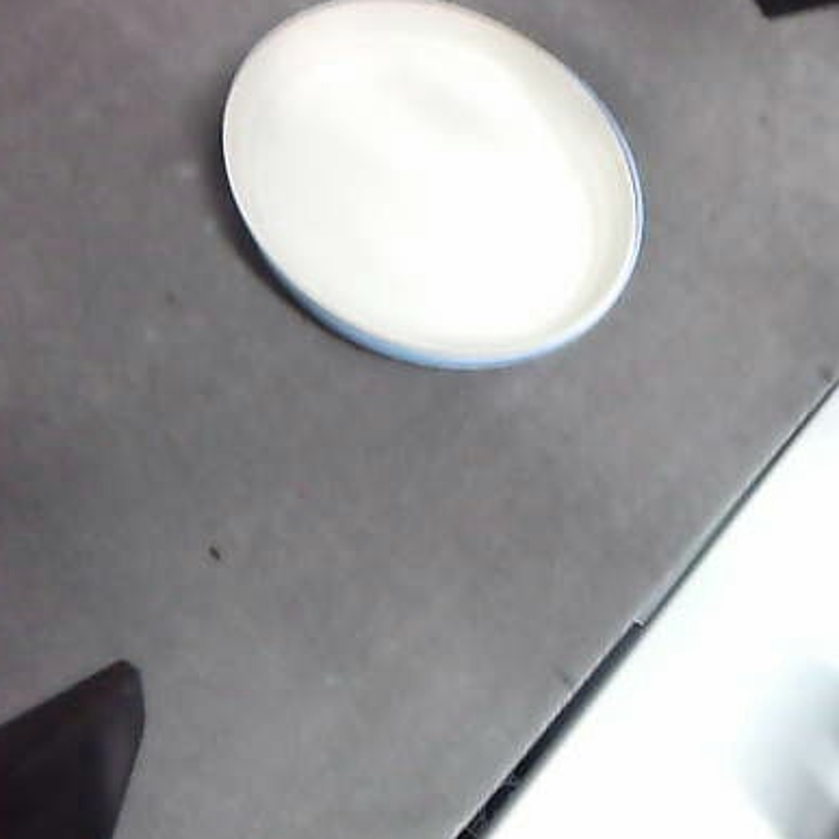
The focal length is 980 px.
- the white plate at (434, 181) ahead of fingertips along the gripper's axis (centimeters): 40.6
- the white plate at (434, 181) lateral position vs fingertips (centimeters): 3.9 to the left
